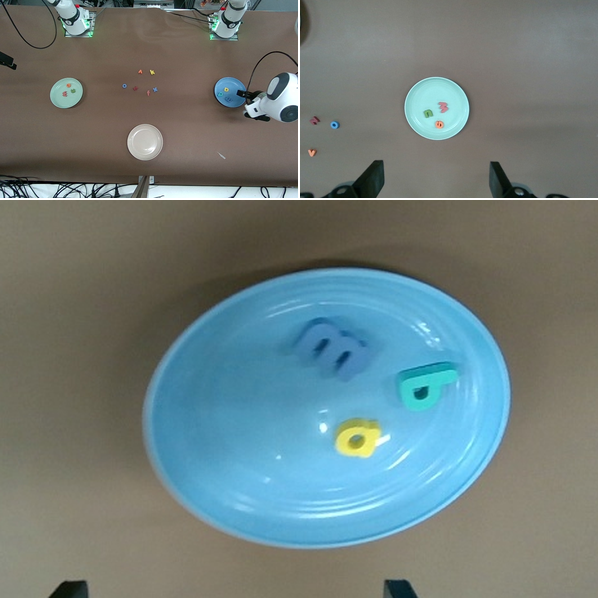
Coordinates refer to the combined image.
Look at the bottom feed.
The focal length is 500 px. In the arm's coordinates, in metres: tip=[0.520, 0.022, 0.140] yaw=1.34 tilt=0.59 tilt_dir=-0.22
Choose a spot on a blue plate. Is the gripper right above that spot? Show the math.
Blue plate: at (240, 436)
Spot straight below the gripper: (245, 359)
Gap right in the picture ≈ -0.006 m
Gap up in the picture ≈ -0.054 m
Picture right, in the arm's axes = (cos(yaw), sin(yaw)) = (cos(1.34), sin(1.34)) = (0.229, 0.973)
Picture up, in the arm's axes = (-sin(yaw), cos(yaw)) = (-0.973, 0.229)
Move = gap right × picture right + gap up × picture up = -0.006 × (0.229, 0.973) + (-0.054) × (-0.973, 0.229) = (0.051, -0.018) m
Goal = tip + move = (0.520, 0.022) + (0.051, -0.018) = (0.571, 0.004) m
Length of the move = √(0.051² + (-0.018)²) = 0.054 m
Lined up (within 0.02 m)? 0.054 ≥ 0.02, so no
